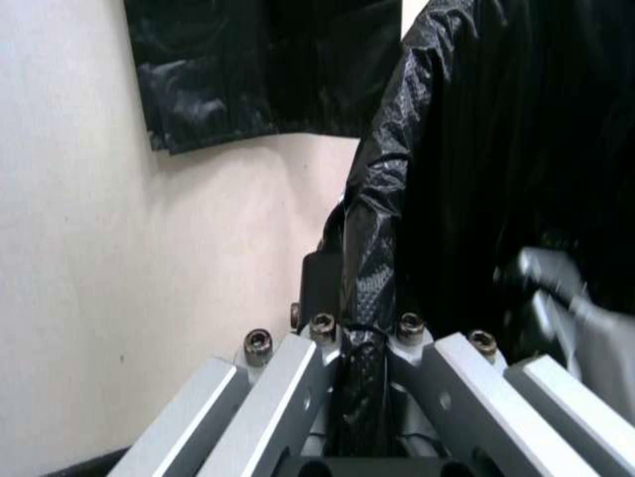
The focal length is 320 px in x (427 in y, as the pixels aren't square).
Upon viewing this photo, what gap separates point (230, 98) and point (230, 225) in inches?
5.05

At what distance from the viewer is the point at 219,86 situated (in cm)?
37.9

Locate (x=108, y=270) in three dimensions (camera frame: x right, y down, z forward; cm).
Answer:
(-26.7, 2.9, 41.1)

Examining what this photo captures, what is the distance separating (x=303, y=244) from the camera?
487 mm

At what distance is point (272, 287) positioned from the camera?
0.492 metres

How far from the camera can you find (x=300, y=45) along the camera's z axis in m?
0.368

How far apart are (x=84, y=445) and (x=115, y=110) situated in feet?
1.189

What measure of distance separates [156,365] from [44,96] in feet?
0.938

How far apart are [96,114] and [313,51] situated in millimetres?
250

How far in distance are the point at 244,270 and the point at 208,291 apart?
0.179 feet

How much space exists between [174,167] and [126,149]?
5.4 centimetres

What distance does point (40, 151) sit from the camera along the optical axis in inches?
13.93

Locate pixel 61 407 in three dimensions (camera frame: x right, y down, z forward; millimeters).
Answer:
(-350, 170, 437)

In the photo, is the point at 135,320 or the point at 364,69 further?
the point at 135,320

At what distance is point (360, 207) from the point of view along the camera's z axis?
0.375ft

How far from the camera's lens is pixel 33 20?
0.323 m

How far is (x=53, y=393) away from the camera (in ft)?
1.405

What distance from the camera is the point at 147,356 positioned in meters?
0.458

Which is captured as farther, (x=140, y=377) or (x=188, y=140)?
(x=140, y=377)

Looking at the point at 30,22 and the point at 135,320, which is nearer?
the point at 30,22

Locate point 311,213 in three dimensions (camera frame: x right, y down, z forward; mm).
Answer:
(-10, -29, 476)
